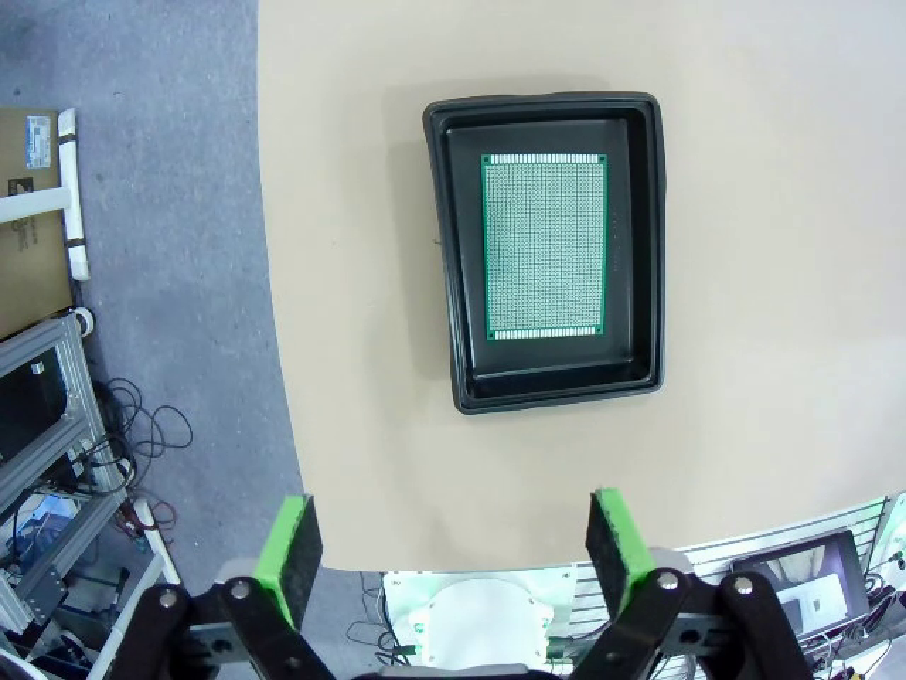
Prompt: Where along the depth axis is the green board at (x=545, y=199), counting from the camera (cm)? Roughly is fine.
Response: around 30 centimeters

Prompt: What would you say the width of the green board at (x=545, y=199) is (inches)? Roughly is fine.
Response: around 3 inches

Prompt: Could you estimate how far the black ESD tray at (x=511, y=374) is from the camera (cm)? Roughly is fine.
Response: around 34 centimeters

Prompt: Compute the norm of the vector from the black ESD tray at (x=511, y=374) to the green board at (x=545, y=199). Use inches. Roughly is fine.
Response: around 5 inches

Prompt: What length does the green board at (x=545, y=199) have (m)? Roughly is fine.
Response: around 0.12 meters

